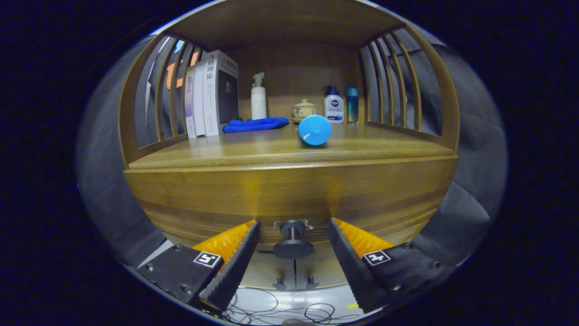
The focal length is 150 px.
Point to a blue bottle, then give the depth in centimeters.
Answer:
(352, 105), 48.7 centimeters

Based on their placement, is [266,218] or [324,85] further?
[324,85]

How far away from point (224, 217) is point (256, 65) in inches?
23.52

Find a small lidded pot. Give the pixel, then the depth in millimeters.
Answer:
[303,110], 457 millimeters

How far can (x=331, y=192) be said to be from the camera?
4.95 inches

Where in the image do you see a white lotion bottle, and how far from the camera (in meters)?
[333, 106], 0.481 meters

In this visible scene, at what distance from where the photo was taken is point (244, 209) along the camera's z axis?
0.130 meters

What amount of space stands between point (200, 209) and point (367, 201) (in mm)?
182

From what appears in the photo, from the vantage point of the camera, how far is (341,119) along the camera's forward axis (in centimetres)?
49.7

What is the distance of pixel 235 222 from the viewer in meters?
0.138

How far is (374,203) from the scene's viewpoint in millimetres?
135

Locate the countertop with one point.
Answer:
(253, 154)

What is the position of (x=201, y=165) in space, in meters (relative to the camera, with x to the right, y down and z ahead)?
(-0.087, 0.000, 0.117)

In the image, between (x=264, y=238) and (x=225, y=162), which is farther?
(x=264, y=238)

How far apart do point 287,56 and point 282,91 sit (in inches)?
7.47

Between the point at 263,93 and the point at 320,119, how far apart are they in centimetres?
42.3

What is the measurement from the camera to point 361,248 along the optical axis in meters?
0.082

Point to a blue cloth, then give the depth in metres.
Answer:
[255,124], 0.394 metres

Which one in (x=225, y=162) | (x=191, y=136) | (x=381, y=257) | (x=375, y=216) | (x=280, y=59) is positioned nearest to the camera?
(x=381, y=257)

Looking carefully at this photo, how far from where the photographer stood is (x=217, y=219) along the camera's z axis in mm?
137

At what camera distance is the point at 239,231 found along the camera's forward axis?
11.5 cm

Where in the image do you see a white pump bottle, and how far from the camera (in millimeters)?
(258,97), 454 millimeters

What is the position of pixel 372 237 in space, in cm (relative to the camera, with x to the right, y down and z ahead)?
(6.6, 6.9, 9.4)
